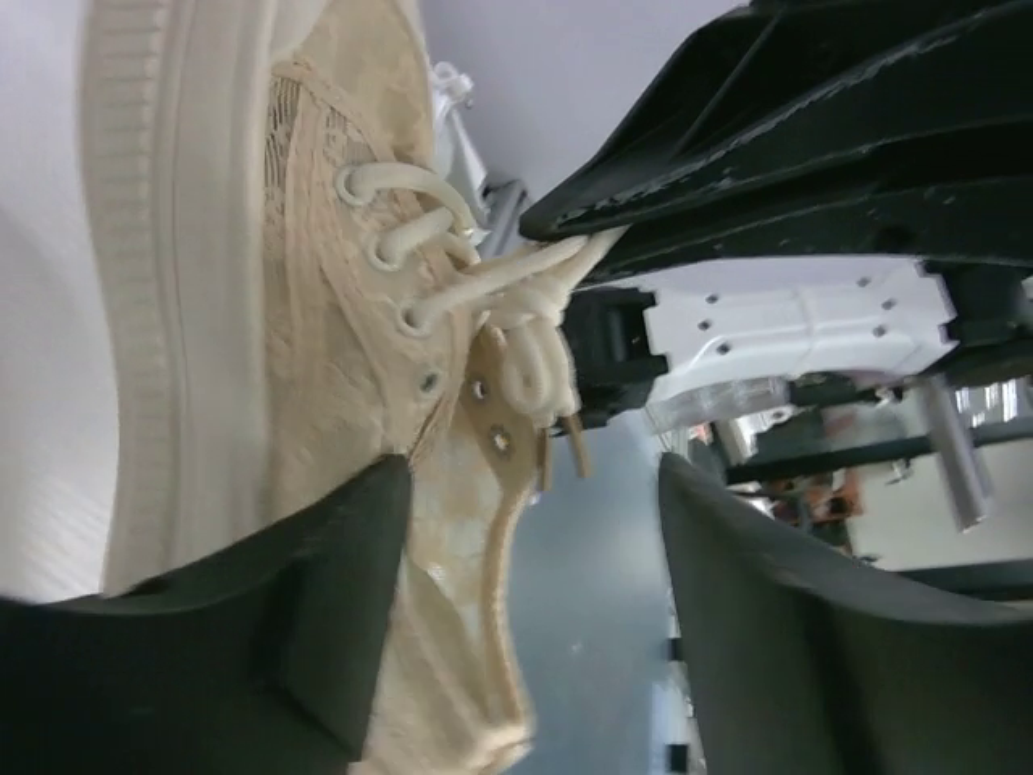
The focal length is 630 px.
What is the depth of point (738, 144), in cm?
13.3
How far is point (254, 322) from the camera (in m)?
0.129
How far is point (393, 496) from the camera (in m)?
0.136
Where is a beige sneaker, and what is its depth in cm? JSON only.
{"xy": [393, 359], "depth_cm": 13.5}
